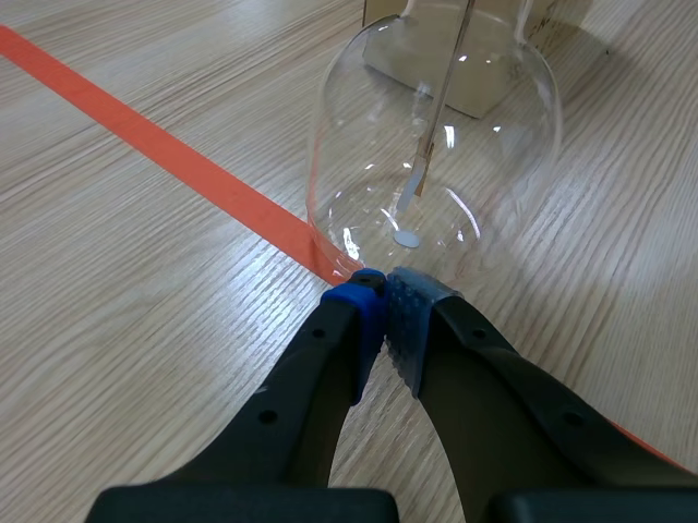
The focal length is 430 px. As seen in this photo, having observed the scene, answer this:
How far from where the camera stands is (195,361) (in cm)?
16.4

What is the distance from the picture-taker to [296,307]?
0.592 ft

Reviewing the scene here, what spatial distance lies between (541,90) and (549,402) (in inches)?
10.86

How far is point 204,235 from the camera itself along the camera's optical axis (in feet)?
0.65

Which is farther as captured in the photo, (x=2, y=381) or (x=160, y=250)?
(x=160, y=250)

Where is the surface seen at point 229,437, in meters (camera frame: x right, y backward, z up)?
(-0.018, -0.064, -0.025)

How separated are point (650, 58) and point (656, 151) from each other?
121 millimetres

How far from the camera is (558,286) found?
0.20 m

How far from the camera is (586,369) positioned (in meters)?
0.17

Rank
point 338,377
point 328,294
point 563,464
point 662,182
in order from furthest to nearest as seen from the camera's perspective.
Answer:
point 662,182
point 328,294
point 338,377
point 563,464

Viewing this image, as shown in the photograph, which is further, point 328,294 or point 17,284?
point 17,284

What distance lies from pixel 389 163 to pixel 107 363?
161mm

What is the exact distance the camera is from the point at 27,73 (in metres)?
0.26

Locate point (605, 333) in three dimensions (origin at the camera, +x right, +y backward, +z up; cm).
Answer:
(11.0, -18.5, -2.8)

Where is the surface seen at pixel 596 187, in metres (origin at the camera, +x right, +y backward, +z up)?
(0.136, -0.239, 0.046)

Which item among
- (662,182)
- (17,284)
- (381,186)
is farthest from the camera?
(662,182)

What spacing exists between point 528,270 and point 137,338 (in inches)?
6.81

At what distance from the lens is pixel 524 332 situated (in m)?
0.18

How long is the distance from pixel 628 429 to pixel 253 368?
14.5 centimetres

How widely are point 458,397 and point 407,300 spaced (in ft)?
0.10

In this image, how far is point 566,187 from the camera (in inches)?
9.33

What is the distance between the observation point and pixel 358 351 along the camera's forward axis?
0.11 metres

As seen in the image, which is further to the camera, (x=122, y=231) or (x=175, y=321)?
(x=122, y=231)
